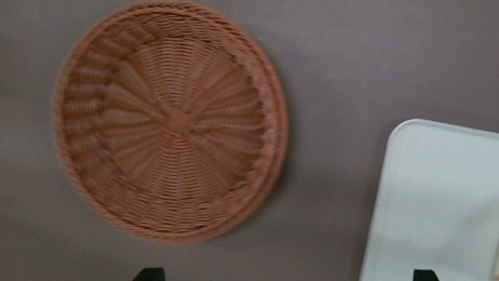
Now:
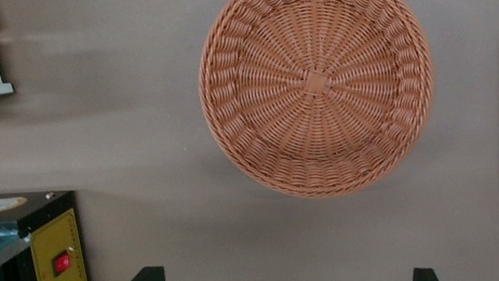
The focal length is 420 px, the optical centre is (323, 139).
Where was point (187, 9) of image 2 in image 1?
[77, 16]
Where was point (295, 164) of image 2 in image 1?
[138, 199]
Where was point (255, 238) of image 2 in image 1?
[87, 262]
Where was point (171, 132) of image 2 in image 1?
[31, 131]
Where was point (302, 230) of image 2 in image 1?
[136, 268]
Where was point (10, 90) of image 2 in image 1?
out of view
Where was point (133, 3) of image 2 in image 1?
out of view
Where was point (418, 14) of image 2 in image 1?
[301, 82]
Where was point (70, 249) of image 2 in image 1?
out of view
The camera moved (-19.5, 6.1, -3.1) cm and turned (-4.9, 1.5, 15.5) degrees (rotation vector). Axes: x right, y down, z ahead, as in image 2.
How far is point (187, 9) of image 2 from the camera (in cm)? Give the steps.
Match in image 1: (77, 16)
Lens distortion: small
Without the rotation = (77, 16) rotated by (4.9, -1.5, -15.5) degrees = (26, 49)
Disparity in x = 26 - 187 = -161 px
Pixels from centre = 26 - 323 = -297 px
Depth = (focal length * move right - pixels from centre * move ahead) / disparity = (420 * (-19.5) - (-297) * (-3.1)) / (-161) = (-8190 - 920.7) / (-161) = -9110.7 / (-161) = 56.6 cm
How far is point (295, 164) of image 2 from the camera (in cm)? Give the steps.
Match in image 1: (138, 199)
Lens distortion: small
Without the rotation = (138, 199) rotated by (4.9, -1.5, -15.5) degrees = (145, 212)
Disparity in x = 145 - 295 = -150 px
Pixels from centre = 145 - 323 = -178 px
Depth = (focal length * move right - pixels from centre * move ahead) / disparity = (420 * (-19.5) - (-178) * (-3.1)) / (-150) = (-8190 - 551.8) / (-150) = -8741.8 / (-150) = 58.3 cm
